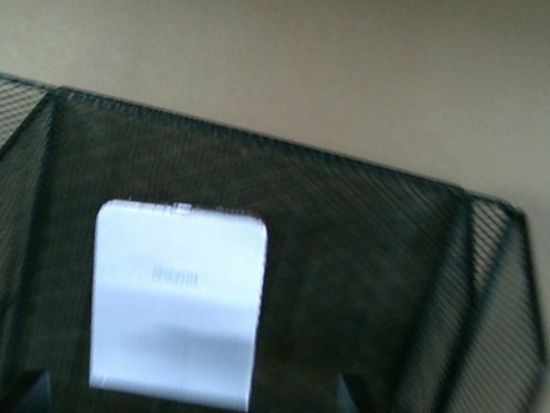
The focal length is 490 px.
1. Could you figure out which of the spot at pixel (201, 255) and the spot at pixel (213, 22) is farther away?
the spot at pixel (213, 22)
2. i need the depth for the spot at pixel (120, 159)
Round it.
28 cm
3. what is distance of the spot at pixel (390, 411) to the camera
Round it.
30 cm
